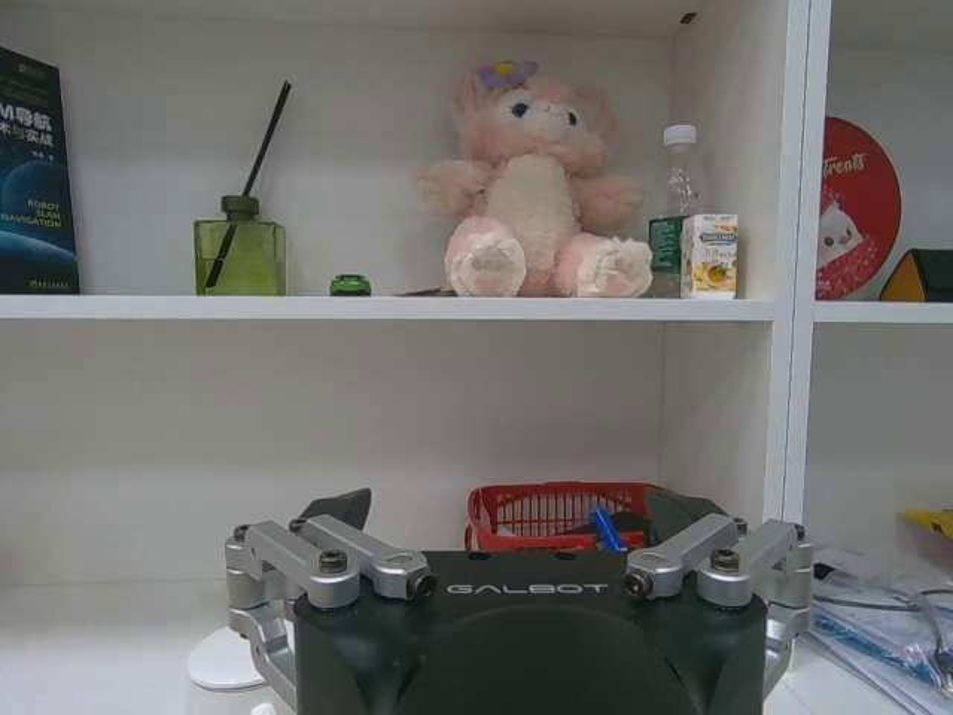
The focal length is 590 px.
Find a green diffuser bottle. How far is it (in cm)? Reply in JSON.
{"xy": [240, 249], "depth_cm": 66.2}
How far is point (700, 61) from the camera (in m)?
0.646
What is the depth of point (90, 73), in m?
0.660
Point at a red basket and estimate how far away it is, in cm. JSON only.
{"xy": [530, 513], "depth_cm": 74.6}
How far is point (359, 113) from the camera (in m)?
0.692
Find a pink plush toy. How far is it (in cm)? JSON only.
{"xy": [530, 197], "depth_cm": 60.1}
